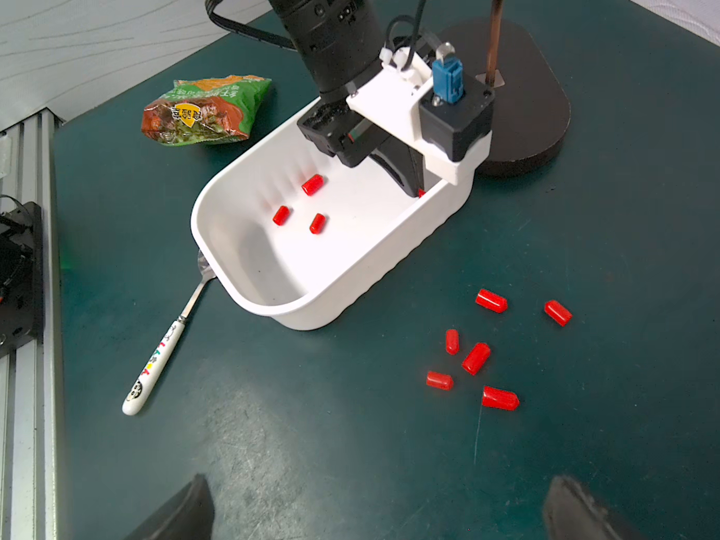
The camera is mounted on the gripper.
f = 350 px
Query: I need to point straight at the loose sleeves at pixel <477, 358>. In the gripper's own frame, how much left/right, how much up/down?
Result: Right: 80 mm and down: 67 mm
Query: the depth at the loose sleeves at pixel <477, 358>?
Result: Roughly 271 mm
